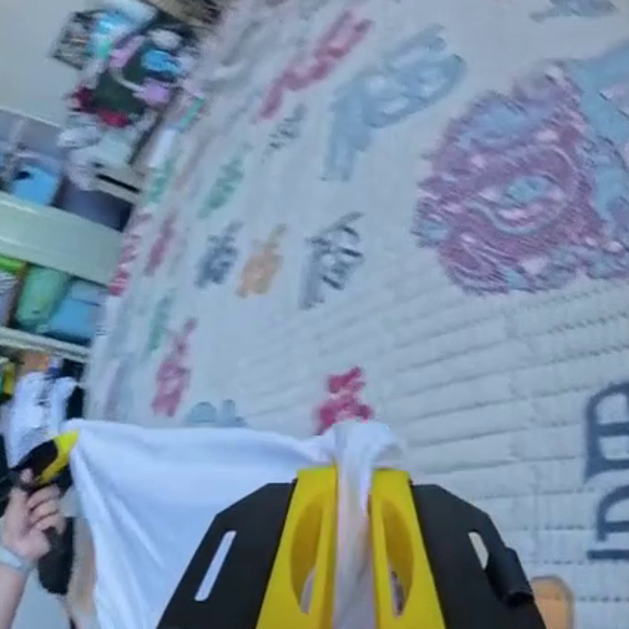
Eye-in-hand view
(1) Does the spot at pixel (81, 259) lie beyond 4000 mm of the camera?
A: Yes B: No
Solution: B
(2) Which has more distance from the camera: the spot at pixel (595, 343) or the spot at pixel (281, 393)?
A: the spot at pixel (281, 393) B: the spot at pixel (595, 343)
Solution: A
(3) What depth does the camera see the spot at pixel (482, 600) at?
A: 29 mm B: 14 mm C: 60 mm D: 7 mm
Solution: C
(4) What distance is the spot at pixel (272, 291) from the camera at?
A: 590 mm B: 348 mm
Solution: B
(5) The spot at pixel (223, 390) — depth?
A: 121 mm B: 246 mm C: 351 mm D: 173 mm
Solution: C
